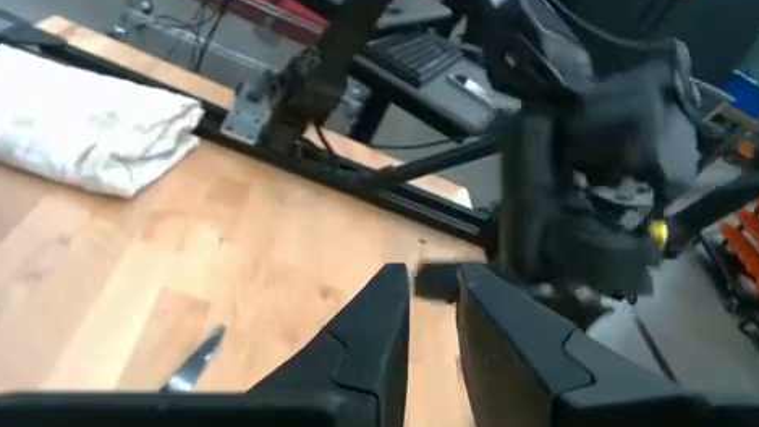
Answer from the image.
the knife along-axis offset from the gripper tips (millimeters):
258
the knife lateral displacement from the jaws (millimeters):
left: 178
Image vertical correction to aim the gripper at the knife:
down
